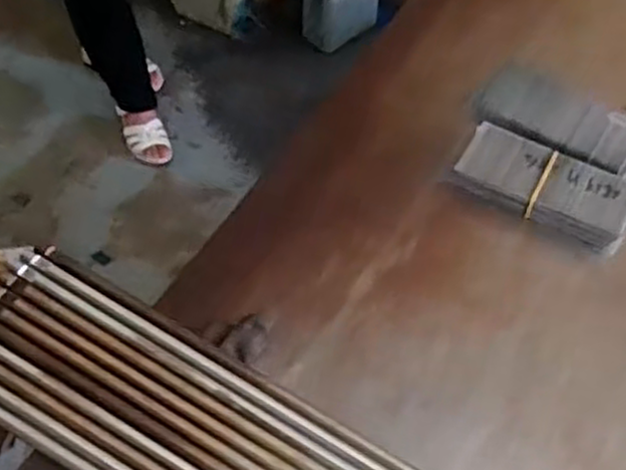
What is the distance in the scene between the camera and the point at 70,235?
1624 mm

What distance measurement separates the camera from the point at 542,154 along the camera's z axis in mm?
737

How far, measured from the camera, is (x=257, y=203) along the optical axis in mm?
723

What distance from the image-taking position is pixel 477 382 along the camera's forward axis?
0.618 metres

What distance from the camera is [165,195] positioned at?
5.751 feet

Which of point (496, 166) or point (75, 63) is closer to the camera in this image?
point (496, 166)

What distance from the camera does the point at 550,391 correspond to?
24.32 inches

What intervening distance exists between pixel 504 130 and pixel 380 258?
0.603ft

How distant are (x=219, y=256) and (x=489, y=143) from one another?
0.280 metres

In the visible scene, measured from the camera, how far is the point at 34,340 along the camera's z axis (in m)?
0.623

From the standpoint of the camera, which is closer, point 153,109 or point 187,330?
point 187,330

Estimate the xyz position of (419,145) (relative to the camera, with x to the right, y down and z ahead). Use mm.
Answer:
(109, -91, 788)

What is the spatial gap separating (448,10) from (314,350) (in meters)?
0.515

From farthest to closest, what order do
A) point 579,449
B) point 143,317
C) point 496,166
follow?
point 496,166, point 143,317, point 579,449

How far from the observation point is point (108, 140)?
5.891ft

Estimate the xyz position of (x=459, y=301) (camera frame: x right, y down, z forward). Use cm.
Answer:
(12.9, 5.9, 67.1)

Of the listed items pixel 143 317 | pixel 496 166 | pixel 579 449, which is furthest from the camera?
pixel 496 166

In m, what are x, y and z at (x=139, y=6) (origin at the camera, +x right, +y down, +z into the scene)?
(-0.445, -0.586, 2.028)

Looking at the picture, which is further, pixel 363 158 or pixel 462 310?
pixel 363 158

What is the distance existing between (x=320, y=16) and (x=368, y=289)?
55.13 inches

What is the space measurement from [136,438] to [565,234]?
0.421 meters

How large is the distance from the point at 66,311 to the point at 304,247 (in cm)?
21.2

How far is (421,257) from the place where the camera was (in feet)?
2.299
